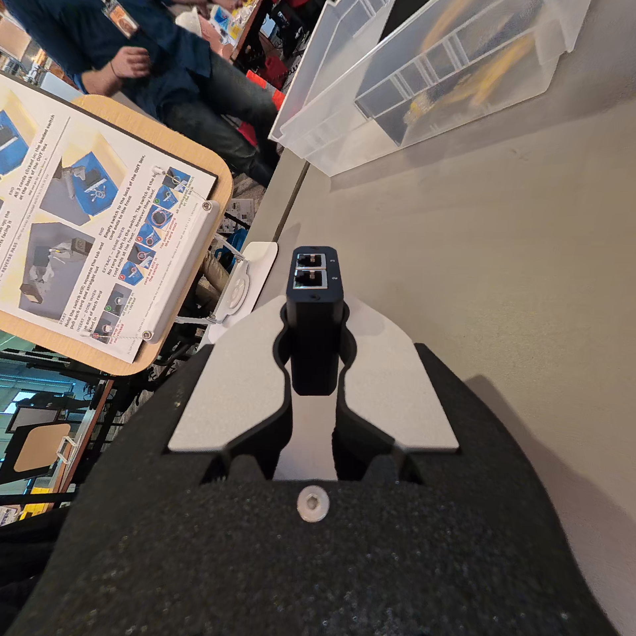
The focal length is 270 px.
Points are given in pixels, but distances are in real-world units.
The spot at pixel <600, 0> lies at a distance from the spot at pixel <341, 348> of about 0.317m.
The segment joining the spot at pixel <87, 173> and the spot at pixel <519, 330> has a length of 0.513m.
Between the spot at pixel <600, 0> and the spot at pixel <476, 10>, the more distant from the lens is the spot at pixel <600, 0>.
The spot at pixel <87, 173> has a depth from the camera of 0.357m.
Checking the spot at pixel <535, 107> against the spot at pixel <341, 348>, the farther from the camera turns out to be the spot at pixel <535, 107>.
Along the camera's viewing axis, the spot at pixel <591, 151> is 0.163m out.
Relative to the camera, the spot at pixel <519, 330> sits at a depth of 0.160m.
